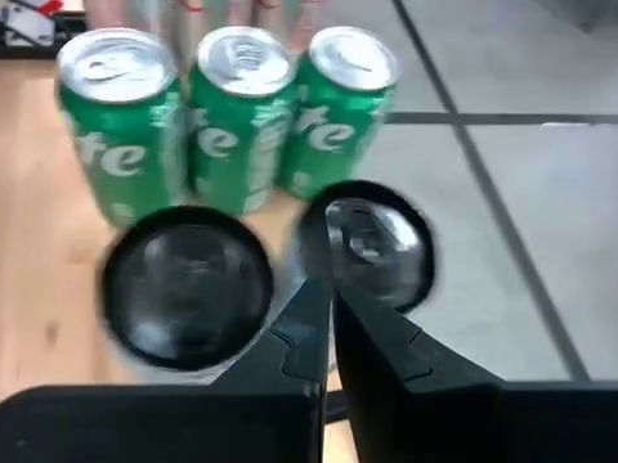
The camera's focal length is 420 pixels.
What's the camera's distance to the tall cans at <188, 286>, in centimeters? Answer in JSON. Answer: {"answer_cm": 13.6}
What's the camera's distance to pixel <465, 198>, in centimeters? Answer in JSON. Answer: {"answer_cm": 171.1}
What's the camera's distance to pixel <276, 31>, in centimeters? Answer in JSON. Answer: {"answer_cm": 34.5}
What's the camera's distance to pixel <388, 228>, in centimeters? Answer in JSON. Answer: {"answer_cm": 15.7}
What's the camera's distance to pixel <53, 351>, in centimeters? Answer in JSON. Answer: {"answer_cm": 37.7}
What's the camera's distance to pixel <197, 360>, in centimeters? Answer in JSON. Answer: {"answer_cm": 12.6}
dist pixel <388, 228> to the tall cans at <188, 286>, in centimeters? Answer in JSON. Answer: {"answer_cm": 7.5}
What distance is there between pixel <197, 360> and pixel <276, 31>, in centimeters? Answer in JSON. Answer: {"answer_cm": 30.1}
